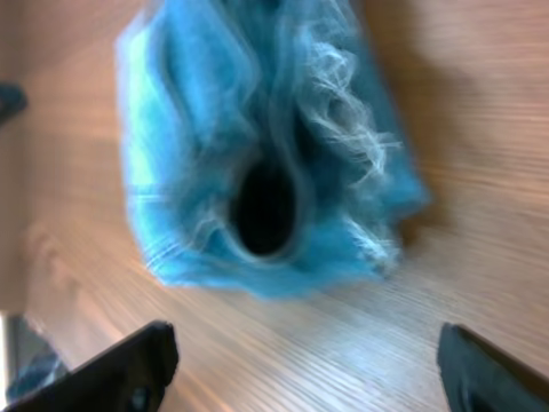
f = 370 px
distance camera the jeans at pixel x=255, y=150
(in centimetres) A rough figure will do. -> 19 centimetres
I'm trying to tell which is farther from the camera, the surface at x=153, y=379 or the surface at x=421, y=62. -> The surface at x=421, y=62
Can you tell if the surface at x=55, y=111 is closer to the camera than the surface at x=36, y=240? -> Yes
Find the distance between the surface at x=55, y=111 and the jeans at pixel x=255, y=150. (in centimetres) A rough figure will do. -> 55 centimetres
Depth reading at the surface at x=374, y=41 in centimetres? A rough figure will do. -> 21 centimetres
